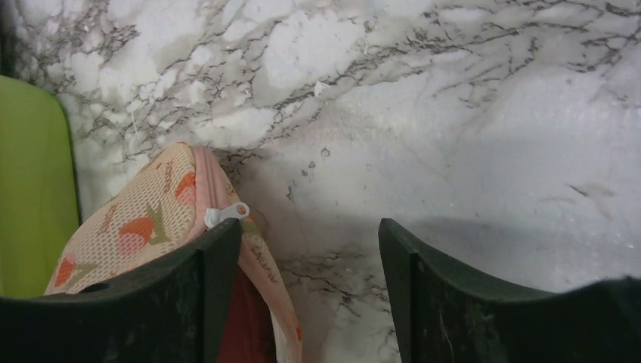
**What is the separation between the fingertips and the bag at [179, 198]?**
Approximately 0.07 metres.

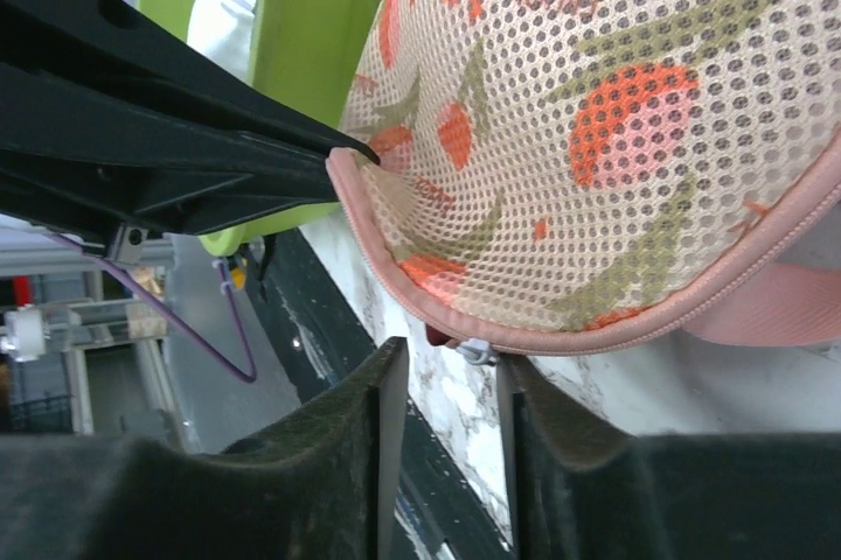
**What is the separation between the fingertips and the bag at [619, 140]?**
Approximately 0.08 metres.

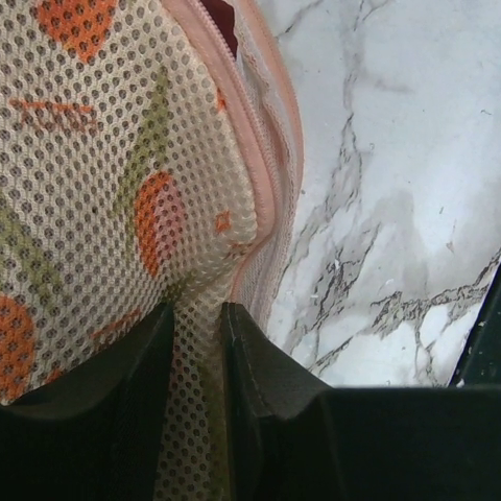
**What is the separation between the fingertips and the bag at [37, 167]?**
Approximately 0.07 metres.

